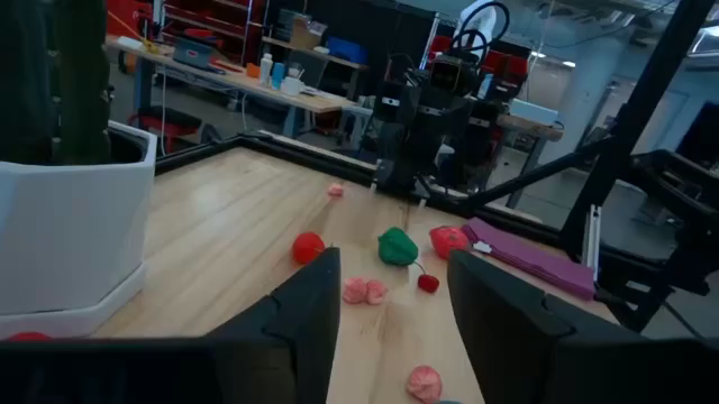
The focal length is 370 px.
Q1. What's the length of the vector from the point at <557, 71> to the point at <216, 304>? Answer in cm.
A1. 463.1 centimetres.

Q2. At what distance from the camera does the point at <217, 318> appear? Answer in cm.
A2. 32.6 centimetres.

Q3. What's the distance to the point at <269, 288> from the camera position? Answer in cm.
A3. 38.3 centimetres.

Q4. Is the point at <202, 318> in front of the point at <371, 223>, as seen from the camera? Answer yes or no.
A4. Yes.

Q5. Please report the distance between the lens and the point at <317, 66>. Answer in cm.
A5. 280.2 centimetres.

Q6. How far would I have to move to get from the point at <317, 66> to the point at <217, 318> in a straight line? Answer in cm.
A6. 274.9 centimetres.

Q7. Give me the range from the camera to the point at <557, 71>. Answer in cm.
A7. 401.9 centimetres.

